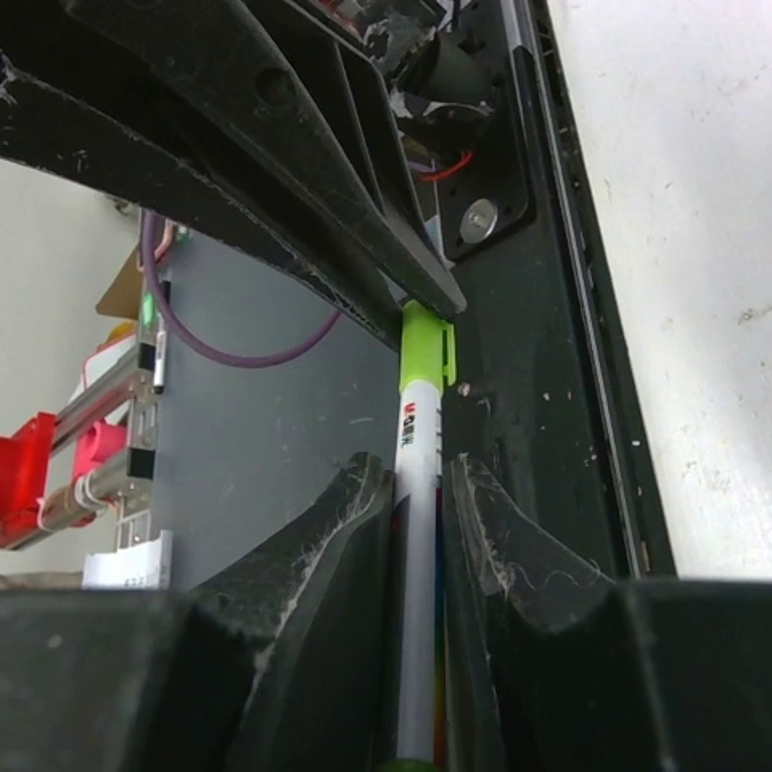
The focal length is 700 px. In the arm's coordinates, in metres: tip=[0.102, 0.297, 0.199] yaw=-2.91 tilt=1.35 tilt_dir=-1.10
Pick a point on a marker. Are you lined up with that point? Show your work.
Marker: at (427, 333)
Going straight down, the gripper lands at: (414, 470)
Offset right in the image ≈ -0.019 m
Offset up in the image ≈ 0.047 m
Image right, in the arm's axes = (cos(yaw), sin(yaw)) = (cos(-2.91), sin(-2.91)) = (-0.973, -0.230)
Image up, in the arm's axes = (-sin(yaw), cos(yaw)) = (0.230, -0.973)
Move = offset right × image right + offset up × image up = -0.019 × (-0.973, -0.230) + 0.047 × (0.230, -0.973) = (0.029, -0.041) m
Goal = tip + move = (0.102, 0.297) + (0.029, -0.041) = (0.131, 0.256) m
Distance to move = √(0.029² + (-0.041)²) = 0.050 m
Lined up (within 0.02 m)? 0.050 ≥ 0.02, so no
